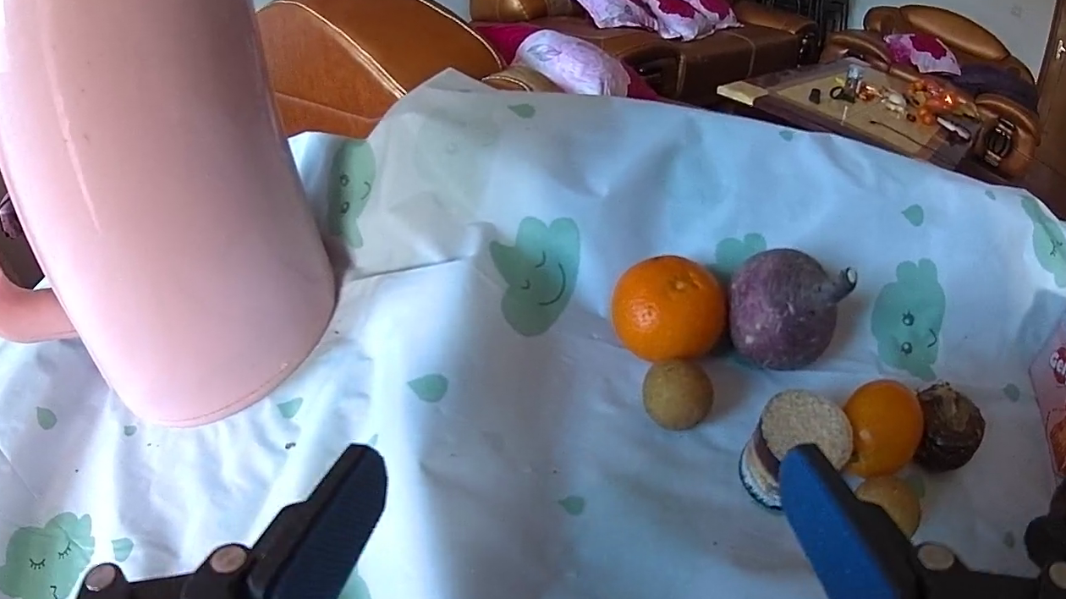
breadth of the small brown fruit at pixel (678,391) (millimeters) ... 25
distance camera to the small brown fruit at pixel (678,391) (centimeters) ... 18
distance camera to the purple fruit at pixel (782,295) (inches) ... 7
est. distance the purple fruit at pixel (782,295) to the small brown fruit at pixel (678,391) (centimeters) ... 6
